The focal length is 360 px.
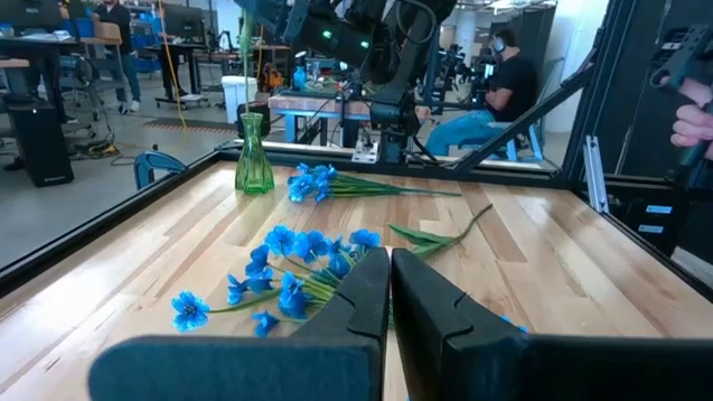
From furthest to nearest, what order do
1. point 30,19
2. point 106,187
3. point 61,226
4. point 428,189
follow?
point 30,19, point 106,187, point 61,226, point 428,189

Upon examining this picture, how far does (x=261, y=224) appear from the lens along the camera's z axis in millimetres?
517

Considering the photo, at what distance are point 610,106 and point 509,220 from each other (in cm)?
31.8

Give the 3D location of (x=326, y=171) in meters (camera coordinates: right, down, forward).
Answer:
(-0.052, -0.050, 0.633)

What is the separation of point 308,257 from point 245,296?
7.7 cm

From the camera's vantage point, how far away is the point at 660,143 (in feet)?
2.383

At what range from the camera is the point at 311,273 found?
0.406m

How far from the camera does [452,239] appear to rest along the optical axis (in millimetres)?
496

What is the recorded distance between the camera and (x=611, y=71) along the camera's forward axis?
636mm

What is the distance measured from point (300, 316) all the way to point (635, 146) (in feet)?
2.476

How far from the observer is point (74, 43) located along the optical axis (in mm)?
3598

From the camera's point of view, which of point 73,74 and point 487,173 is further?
point 73,74

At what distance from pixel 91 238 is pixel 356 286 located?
1.628ft

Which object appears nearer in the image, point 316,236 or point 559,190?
point 316,236

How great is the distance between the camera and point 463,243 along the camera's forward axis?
1.622 feet

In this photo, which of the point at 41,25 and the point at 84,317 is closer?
the point at 84,317

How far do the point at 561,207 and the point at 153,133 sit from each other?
471.3 cm

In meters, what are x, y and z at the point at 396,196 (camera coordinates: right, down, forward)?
(0.071, -0.007, 0.643)

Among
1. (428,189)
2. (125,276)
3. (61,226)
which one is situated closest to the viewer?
(125,276)

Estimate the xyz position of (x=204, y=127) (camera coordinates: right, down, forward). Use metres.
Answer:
(-2.004, -0.965, 4.786)

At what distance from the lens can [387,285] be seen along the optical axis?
0.262ft

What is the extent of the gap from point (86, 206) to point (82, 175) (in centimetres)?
74.9

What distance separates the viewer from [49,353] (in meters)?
0.290
